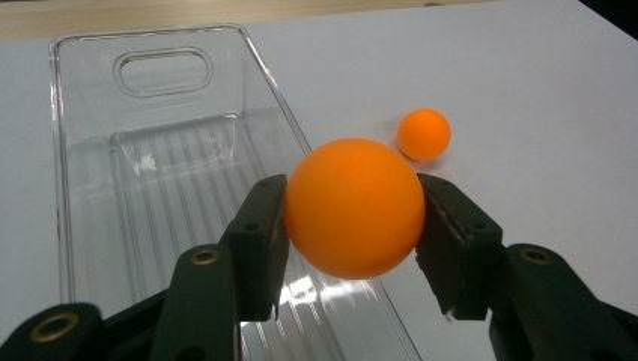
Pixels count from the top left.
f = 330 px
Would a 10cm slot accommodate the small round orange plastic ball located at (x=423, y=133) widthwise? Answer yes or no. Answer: yes
